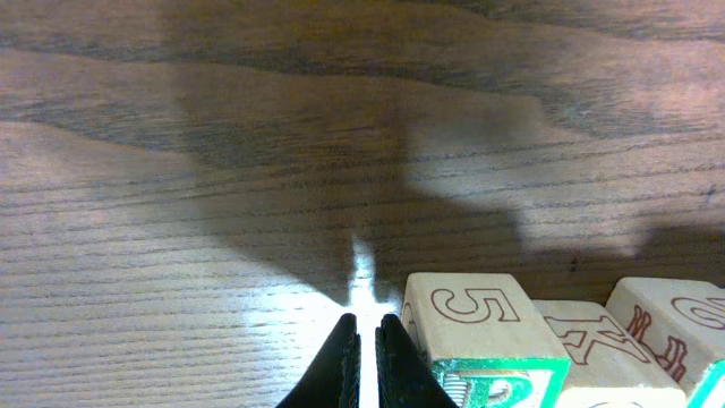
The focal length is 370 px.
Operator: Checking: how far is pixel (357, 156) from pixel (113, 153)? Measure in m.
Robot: 0.06
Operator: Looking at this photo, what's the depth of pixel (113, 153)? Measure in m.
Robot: 0.08
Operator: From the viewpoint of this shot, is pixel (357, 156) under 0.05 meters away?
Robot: no
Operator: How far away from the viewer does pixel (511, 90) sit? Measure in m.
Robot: 0.08
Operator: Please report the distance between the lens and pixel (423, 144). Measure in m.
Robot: 0.09
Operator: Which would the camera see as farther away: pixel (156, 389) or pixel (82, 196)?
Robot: pixel (156, 389)
